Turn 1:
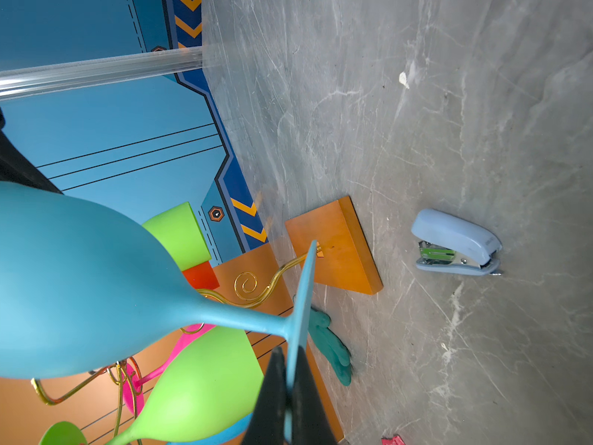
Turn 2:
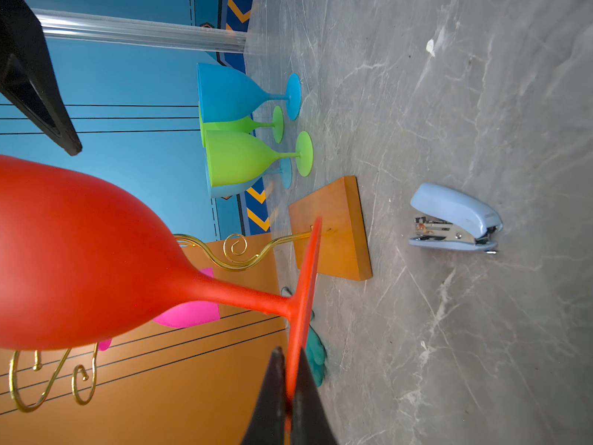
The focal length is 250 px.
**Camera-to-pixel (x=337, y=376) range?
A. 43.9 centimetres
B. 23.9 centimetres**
A. 43.9 centimetres

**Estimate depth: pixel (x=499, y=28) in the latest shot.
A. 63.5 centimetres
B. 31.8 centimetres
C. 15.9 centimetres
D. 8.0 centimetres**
C. 15.9 centimetres

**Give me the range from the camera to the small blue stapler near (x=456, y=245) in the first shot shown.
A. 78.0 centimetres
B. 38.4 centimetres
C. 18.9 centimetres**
C. 18.9 centimetres

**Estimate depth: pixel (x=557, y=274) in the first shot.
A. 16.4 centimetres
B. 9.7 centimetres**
A. 16.4 centimetres

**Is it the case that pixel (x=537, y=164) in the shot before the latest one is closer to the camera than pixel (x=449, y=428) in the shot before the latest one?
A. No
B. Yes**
B. Yes

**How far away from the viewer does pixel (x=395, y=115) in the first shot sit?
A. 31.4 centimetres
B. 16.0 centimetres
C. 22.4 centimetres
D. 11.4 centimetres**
C. 22.4 centimetres

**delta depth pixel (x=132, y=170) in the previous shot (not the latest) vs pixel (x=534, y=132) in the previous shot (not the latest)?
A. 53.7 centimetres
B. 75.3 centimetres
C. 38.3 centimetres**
A. 53.7 centimetres

